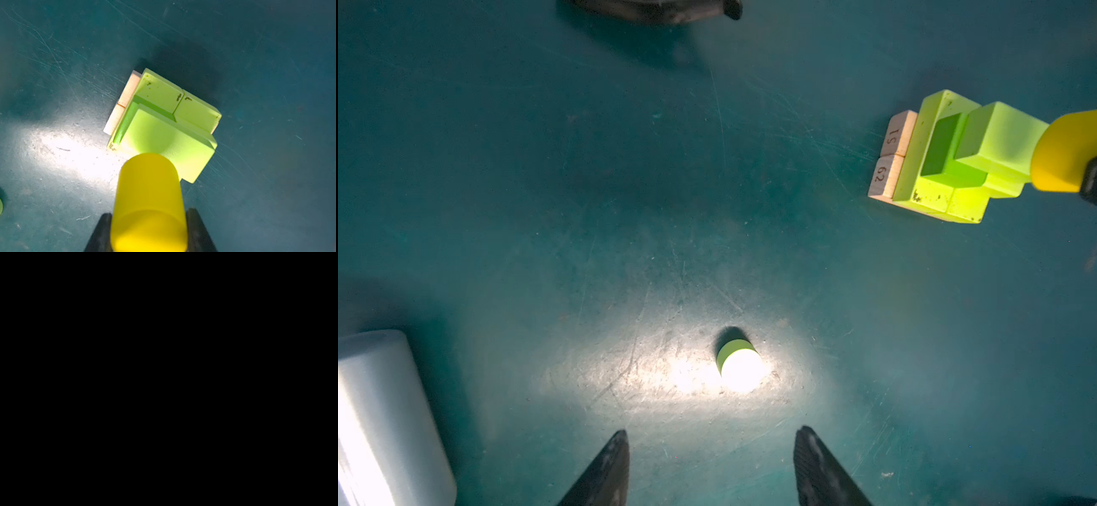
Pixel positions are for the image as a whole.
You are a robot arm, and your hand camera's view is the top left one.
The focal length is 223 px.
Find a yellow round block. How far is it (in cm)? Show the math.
Position in the image: (149, 189)
Edges: (113, 210), (184, 210)
Size in pixels = 184 - 113 = 71 px
Physical size ≈ 2.7 cm
Depth = focal length × physical size / size in pixels = 223 × 2.7 / 71 = 8.5 cm
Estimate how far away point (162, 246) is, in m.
0.08
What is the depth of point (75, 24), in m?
0.17
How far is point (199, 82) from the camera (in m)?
0.17
